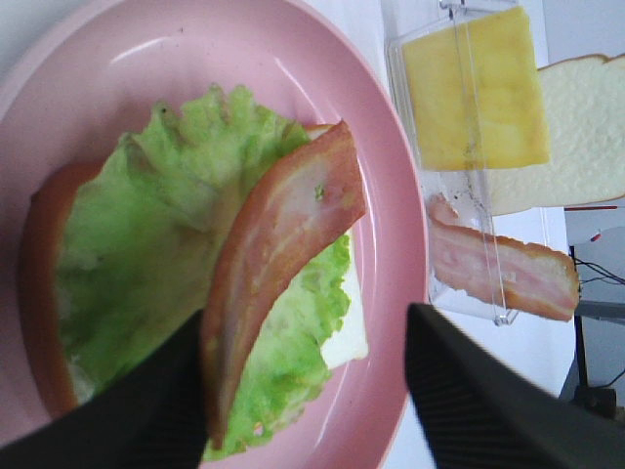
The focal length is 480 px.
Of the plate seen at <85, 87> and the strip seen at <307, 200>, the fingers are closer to the strip.
